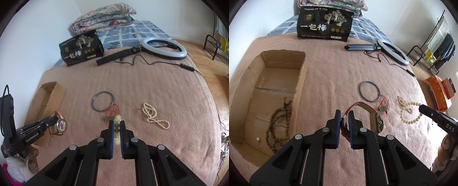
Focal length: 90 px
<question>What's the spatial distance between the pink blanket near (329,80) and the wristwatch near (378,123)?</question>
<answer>17.0 cm</answer>
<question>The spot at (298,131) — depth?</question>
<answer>15.1 cm</answer>
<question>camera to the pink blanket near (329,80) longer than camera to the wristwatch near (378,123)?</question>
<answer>yes</answer>
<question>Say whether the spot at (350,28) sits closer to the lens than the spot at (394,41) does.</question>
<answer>yes</answer>
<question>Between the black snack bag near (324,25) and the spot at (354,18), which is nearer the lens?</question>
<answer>the black snack bag near (324,25)</answer>
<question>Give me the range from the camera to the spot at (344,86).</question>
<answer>23.9 cm</answer>
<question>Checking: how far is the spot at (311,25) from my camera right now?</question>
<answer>27.2 cm</answer>
